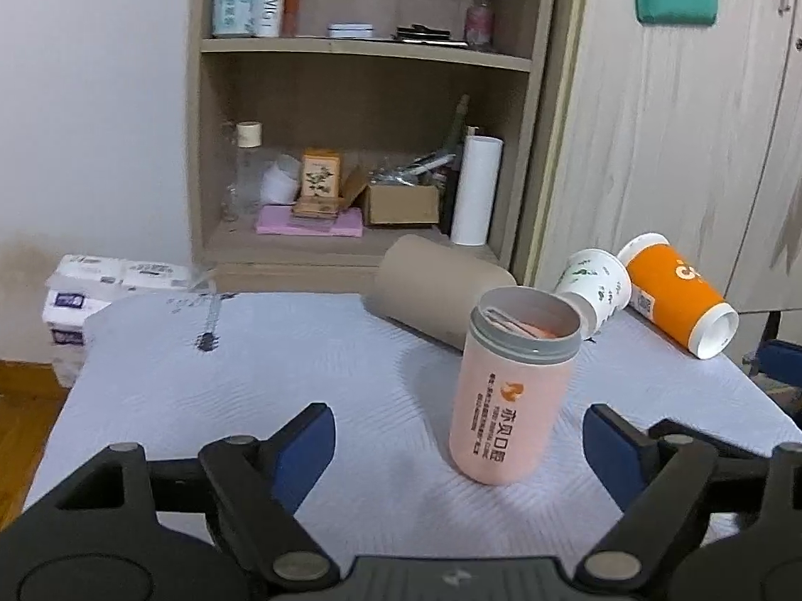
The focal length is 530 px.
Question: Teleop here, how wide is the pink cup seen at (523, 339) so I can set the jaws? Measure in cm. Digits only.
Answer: 5.9

